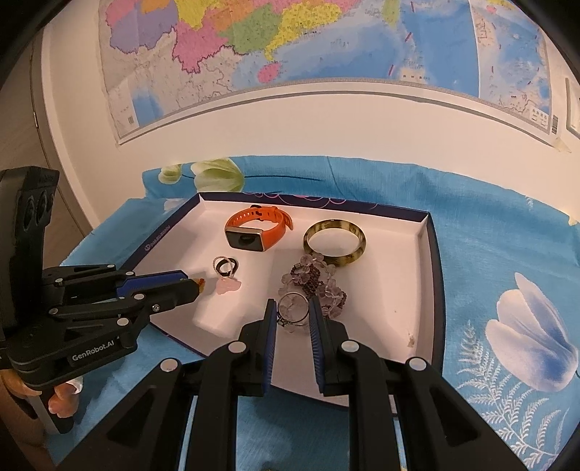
Is the surface at x=393, y=128 in excess of 10 cm from the lens? -> yes
Is the surface at x=322, y=147 in excess of 70 cm from the lens? -> no
Is the surface at x=244, y=306 in excess of 40 cm from the lens? -> no
Is the surface at x=297, y=250 in excess of 16 cm from the lens? -> yes
Is the surface at x=345, y=80 in excess of 50 cm from the lens? -> no
Is the surface at x=141, y=234 in excess of 10 cm from the lens? -> yes
Estimate the distance from the camera to the surface at x=368, y=225. -> roughly 22.5 cm
Compute the norm of the vector from the surface at x=345, y=80 to the surface at x=368, y=225. -> roughly 18.5 cm
